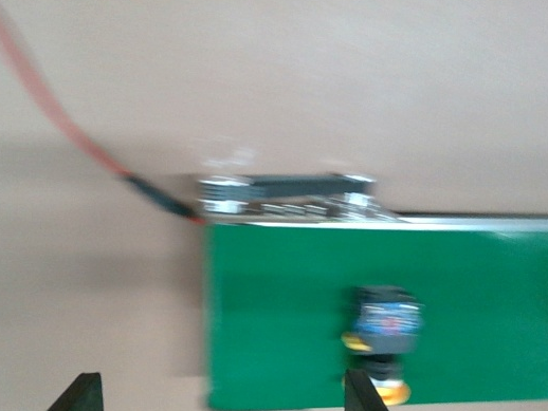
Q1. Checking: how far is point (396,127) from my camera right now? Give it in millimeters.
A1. 336mm.

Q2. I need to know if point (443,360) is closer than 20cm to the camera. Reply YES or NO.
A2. NO.

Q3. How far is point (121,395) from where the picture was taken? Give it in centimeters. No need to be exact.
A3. 36cm.

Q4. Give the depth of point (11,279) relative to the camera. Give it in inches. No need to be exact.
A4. 13in.

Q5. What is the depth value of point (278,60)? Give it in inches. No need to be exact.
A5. 12in.

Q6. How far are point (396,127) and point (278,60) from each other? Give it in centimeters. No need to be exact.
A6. 11cm.

